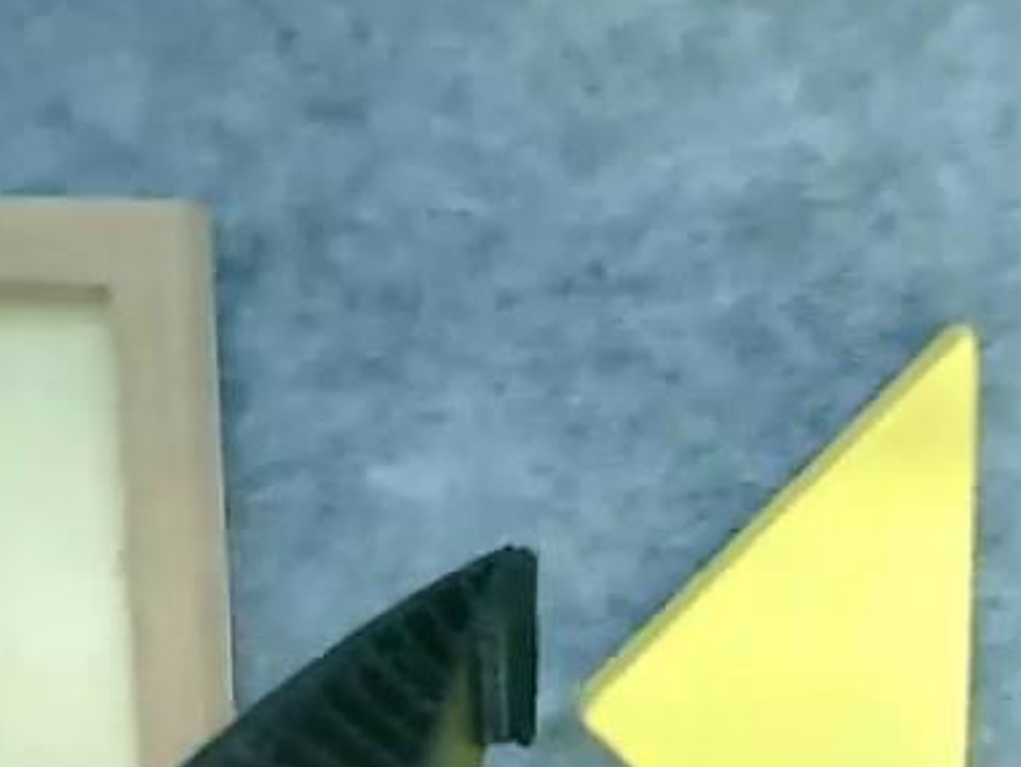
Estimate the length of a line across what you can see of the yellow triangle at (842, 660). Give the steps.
Real size ≈ 4.4 cm
Edge pixels: (622, 654), (969, 664)
Apparent size = √((969 − 622)² + (664 − 654)²) = 347 px
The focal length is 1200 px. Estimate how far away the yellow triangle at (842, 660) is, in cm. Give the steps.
Depth = focal length × real size ÷ apparent size = 1200 × 4.4 ÷ 347 = 15.2 cm
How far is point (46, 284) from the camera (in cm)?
14.5
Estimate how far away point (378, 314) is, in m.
0.152
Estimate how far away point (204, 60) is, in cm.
14.8
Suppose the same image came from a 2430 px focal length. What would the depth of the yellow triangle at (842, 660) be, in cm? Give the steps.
Depth = focal length × real size ÷ apparent size = 2430 × 4.4 ÷ 347 = 30.8 cm
